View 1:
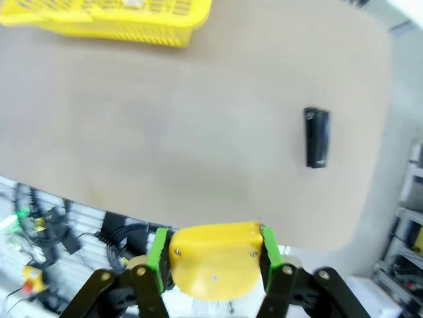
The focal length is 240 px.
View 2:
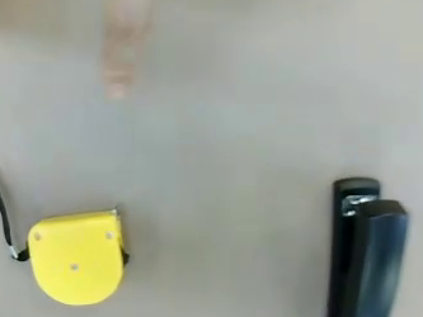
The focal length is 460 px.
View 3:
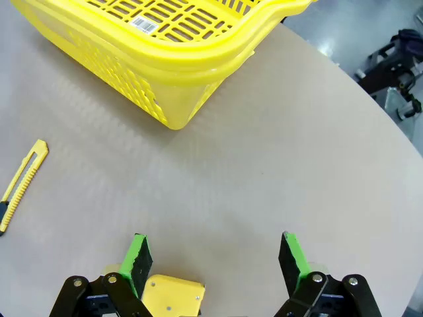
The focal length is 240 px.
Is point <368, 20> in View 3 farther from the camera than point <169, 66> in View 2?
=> Yes.
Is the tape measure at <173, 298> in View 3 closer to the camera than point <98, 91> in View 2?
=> Yes.
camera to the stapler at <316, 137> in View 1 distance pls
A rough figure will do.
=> 417 millimetres.
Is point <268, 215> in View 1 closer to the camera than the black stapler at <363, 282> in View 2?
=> No.
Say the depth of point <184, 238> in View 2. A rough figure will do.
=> 296 millimetres.
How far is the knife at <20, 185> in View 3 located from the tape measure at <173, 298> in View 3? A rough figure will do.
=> 217 millimetres.
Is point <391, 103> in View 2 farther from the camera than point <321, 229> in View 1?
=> No.
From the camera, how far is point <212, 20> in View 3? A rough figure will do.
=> 295 millimetres.
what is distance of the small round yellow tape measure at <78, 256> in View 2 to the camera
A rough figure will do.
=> 270 millimetres.
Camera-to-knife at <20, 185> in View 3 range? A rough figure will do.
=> 219 millimetres.
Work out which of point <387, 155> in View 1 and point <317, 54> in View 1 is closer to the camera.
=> Point <317, 54> in View 1.
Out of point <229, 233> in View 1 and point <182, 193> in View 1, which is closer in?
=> Point <229, 233> in View 1.
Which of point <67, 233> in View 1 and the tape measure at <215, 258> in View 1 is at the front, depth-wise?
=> The tape measure at <215, 258> in View 1.
